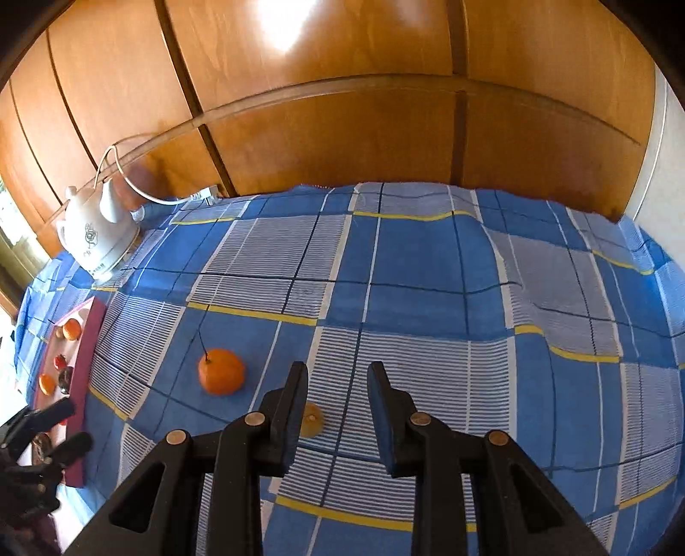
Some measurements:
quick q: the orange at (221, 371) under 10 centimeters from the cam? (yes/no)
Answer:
no
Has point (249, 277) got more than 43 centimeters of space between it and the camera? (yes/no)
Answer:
no
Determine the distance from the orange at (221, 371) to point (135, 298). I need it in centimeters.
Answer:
Straight line: 23.5 centimeters.
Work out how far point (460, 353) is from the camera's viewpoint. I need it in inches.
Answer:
Depth: 7.9 inches.
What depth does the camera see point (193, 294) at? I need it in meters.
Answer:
It's roughly 0.289 meters from the lens.
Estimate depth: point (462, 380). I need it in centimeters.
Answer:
Somewhere near 18.6 centimeters.
